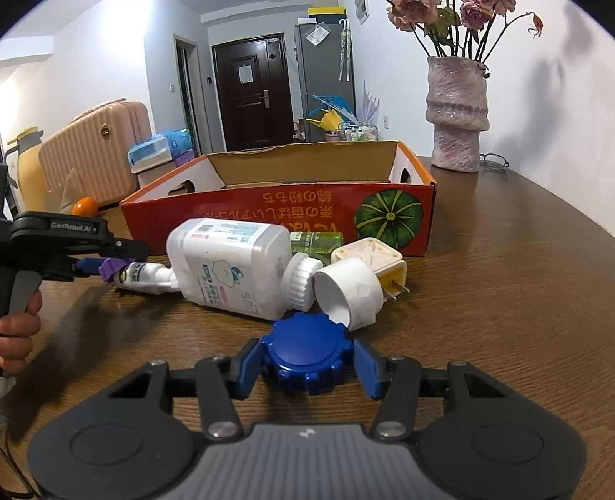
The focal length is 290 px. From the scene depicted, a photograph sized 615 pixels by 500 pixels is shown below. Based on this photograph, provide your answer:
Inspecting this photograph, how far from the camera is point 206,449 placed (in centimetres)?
4.8

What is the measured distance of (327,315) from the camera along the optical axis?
0.572 feet

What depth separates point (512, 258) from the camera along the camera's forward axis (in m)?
0.240

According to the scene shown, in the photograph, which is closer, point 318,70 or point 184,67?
point 318,70

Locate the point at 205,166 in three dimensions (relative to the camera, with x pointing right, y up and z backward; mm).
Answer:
(-177, 190, -440)

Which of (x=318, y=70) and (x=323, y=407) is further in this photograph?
(x=318, y=70)

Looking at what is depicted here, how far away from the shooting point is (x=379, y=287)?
0.558 feet

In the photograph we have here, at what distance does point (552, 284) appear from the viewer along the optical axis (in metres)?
0.200

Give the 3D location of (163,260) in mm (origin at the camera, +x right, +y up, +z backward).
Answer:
(-164, 19, -293)

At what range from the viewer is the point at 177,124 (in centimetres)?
274.0

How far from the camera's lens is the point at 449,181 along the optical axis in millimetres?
444

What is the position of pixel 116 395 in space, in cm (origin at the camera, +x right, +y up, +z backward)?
(-5.7, -3.5, -6.5)

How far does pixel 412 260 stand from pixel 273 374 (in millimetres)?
169

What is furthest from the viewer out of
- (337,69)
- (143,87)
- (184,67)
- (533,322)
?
(184,67)

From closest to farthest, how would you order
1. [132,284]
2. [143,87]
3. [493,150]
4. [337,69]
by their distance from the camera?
[132,284]
[493,150]
[143,87]
[337,69]

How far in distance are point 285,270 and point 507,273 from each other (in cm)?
20.5

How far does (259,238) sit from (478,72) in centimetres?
53.7

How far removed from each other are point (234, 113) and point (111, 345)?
16.147 ft

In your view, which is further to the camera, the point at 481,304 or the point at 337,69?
the point at 337,69

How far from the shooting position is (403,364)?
0.092 meters

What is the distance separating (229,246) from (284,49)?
494.1cm

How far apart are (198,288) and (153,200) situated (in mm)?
133

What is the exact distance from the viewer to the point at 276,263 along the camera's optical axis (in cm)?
17.8
